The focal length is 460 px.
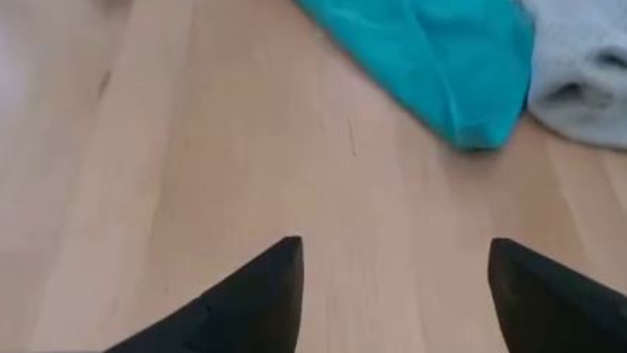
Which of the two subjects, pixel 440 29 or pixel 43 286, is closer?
pixel 43 286

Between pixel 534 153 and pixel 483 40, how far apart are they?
0.098 meters

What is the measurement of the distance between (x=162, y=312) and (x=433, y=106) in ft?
0.639

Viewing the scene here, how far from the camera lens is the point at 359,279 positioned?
0.237 meters

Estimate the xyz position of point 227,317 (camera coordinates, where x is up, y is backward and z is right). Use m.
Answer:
(-0.020, -0.068, -0.012)

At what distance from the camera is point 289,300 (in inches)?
3.55

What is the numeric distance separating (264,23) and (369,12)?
0.079 m

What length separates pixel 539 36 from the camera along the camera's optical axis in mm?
287

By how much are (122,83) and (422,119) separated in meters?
0.204

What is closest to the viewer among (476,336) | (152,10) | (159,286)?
(476,336)

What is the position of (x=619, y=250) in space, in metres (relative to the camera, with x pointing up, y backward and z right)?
(-0.040, -0.232, 0.164)

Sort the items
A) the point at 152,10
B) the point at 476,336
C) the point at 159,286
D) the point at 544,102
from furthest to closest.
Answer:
the point at 152,10 → the point at 544,102 → the point at 159,286 → the point at 476,336

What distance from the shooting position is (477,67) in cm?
30.8

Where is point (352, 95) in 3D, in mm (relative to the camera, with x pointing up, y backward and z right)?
(54, -310, 26)

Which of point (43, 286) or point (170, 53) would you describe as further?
point (170, 53)

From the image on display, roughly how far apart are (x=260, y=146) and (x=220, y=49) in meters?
0.096

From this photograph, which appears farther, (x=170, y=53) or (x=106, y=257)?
(x=170, y=53)

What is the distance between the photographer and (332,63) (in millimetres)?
328

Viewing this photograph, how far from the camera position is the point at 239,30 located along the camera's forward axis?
355 millimetres

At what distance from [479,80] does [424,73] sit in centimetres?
3.7

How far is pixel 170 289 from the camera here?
0.243m

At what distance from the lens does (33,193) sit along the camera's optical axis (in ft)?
0.932

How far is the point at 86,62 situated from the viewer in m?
0.345
